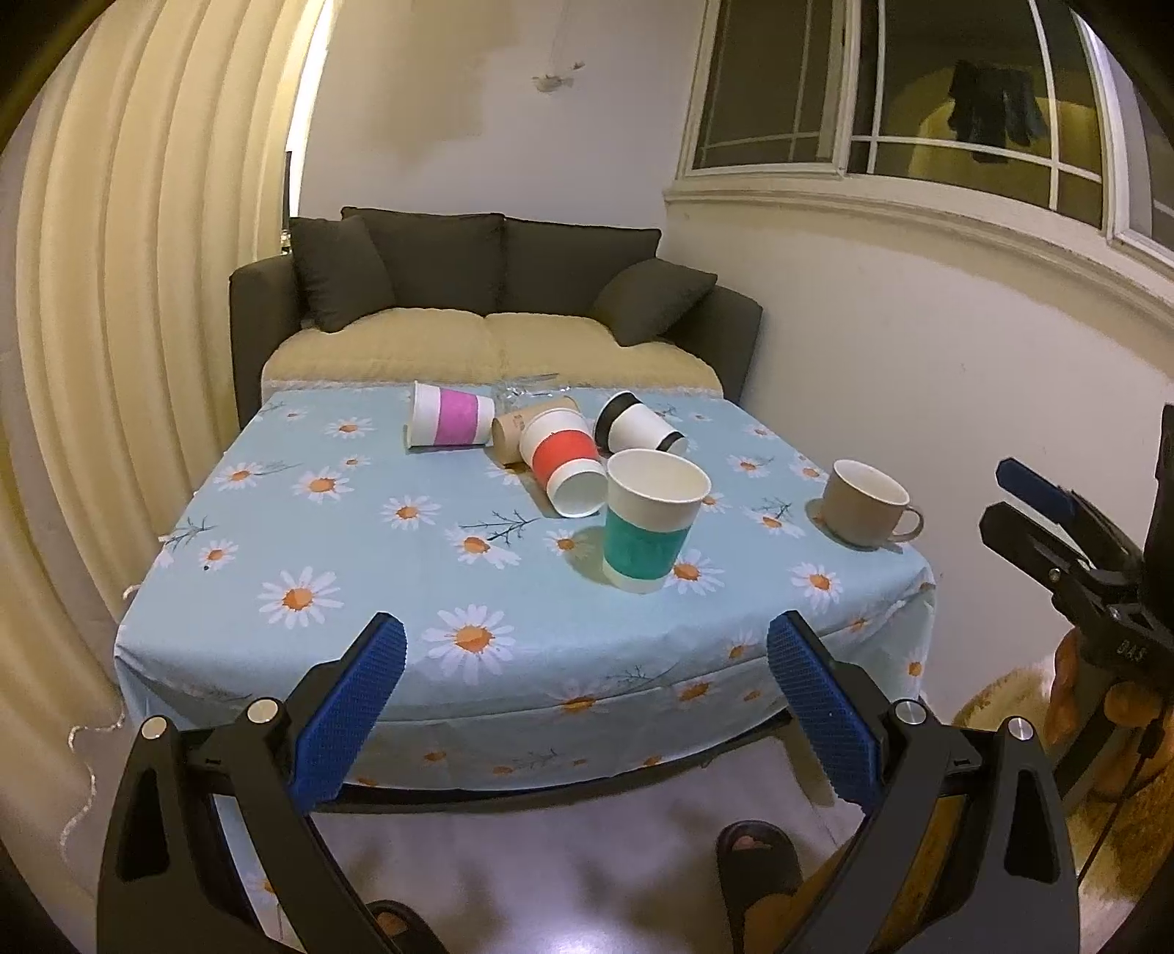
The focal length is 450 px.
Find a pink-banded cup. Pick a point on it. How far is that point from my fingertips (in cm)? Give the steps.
Where the fingertips would meet: pixel (588, 609), depth: about 13.1 cm
Pink-banded cup: pixel (450, 415), depth: about 46.1 cm
Forward = object depth - fingertip depth = 46.1 - 13.1 = 33.0 cm
Right of the fingertips: about -14.8 cm
Down from the fingertips: about -11.5 cm
Distance = sqrt(forward^2 + right^2 + down^2) = sqrt(33.0^2 + (-14.8)^2 + (-11.5)^2) = 38.0 cm
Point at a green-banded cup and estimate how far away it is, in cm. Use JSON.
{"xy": [650, 522], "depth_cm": 29.8}
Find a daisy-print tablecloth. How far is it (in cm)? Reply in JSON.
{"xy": [353, 558], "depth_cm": 31.4}
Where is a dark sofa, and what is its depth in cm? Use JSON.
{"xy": [500, 294], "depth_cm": 138.2}
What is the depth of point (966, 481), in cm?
59.5
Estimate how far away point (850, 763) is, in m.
0.063
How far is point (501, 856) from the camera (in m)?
0.444
